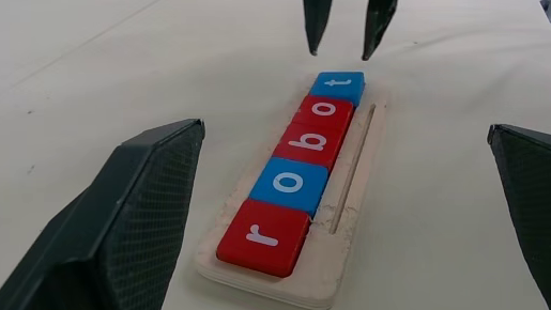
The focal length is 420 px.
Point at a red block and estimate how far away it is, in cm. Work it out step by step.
Pixel: (264, 236)
Opposite edges: (229, 227), (301, 247)
Span in the image = √((301 − 229)² + (247 − 227)²) = 75 px
Physical span ≈ 3.2 cm
Depth = focal length × physical span ÷ span in the image = 420 × 3.2 ÷ 75 = 17.9 cm
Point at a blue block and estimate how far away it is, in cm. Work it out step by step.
Pixel: (288, 183)
Opposite edges: (259, 174), (322, 193)
Span in the image = √((322 − 259)² + (193 − 174)²) = 66 px
Physical span ≈ 3.3 cm
Depth = focal length × physical span ÷ span in the image = 420 × 3.3 ÷ 66 = 21.0 cm
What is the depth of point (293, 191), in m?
0.200
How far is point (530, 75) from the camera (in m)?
0.329
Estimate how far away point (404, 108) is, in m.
0.280
